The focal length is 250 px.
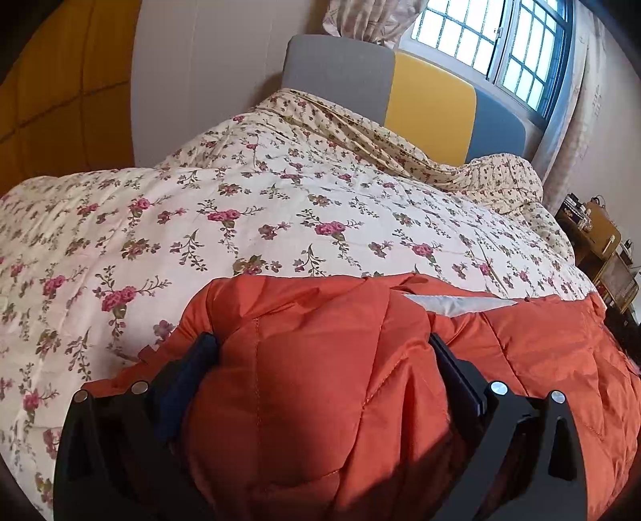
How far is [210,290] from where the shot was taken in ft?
0.39

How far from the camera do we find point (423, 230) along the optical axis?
276mm

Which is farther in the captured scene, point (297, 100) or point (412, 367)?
point (297, 100)

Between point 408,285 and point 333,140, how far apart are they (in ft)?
2.43

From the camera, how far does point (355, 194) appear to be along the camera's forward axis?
31.2 centimetres

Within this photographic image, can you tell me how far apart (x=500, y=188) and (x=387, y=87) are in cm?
64.2

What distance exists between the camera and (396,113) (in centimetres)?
72.5

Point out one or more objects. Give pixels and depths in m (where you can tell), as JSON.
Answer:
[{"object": "floral bed", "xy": [281, 209], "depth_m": 0.244}, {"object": "orange jacket", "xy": [541, 353]}]

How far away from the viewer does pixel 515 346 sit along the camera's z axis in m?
0.12

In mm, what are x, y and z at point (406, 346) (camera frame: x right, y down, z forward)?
(35, 32, 94)

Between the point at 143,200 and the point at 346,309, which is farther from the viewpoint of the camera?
the point at 143,200

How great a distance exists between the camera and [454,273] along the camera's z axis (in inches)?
9.35

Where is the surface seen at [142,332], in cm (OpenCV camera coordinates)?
(-11.0, 3.9, 12.0)

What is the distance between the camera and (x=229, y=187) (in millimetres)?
256

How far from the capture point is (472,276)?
243 millimetres

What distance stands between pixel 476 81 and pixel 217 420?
156.0 cm

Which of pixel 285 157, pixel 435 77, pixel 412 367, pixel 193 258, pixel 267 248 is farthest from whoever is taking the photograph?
pixel 435 77

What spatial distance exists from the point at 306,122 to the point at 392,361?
813 millimetres
